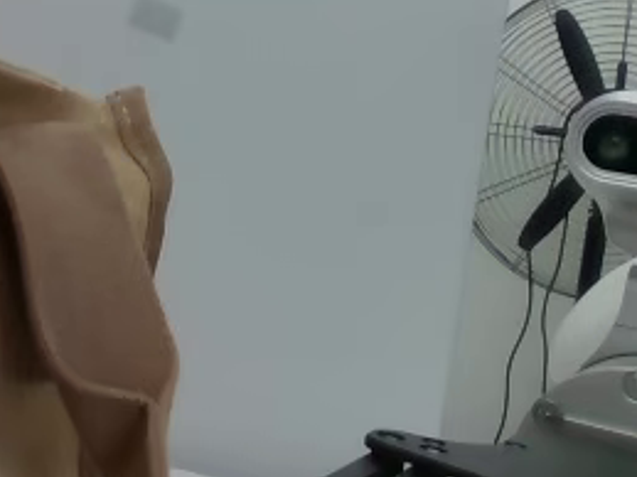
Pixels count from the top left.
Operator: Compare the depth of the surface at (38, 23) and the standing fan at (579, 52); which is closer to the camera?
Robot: The surface at (38, 23)
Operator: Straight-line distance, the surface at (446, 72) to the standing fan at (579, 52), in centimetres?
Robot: 158.3 centimetres
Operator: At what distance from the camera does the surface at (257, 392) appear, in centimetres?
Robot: 91.5 centimetres
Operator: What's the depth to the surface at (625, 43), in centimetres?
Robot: 243.3 centimetres
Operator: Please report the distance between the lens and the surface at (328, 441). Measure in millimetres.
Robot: 912 millimetres
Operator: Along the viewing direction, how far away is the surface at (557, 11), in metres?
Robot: 2.453 metres
